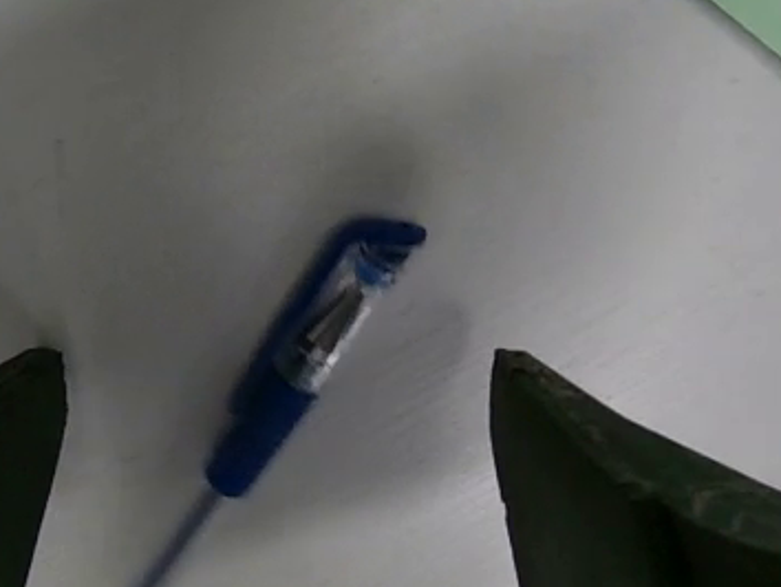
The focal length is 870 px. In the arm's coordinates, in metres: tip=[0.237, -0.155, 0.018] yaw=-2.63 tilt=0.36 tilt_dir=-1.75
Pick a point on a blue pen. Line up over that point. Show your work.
Blue pen: at (360, 261)
Where the gripper would land: (264, 341)
Gap right in the picture ≈ 0.018 m
Gap up in the picture ≈ 0.015 m
Picture right, in the arm's axes = (cos(yaw), sin(yaw)) = (cos(-2.63), sin(-2.63)) = (-0.872, -0.490)
Picture up, in the arm's axes = (-sin(yaw), cos(yaw)) = (0.490, -0.872)
Move = gap right × picture right + gap up × picture up = 0.018 × (-0.872, -0.490) + 0.015 × (0.490, -0.872) = (-0.008, -0.022) m
Target = tip + move = (0.237, -0.155) + (-0.008, -0.022) = (0.229, -0.177) m
Length of the move = √((-0.008)² + (-0.022)²) = 0.023 m
Lined up before the move (within 0.02 m)? 0.023 ≥ 0.02, so no
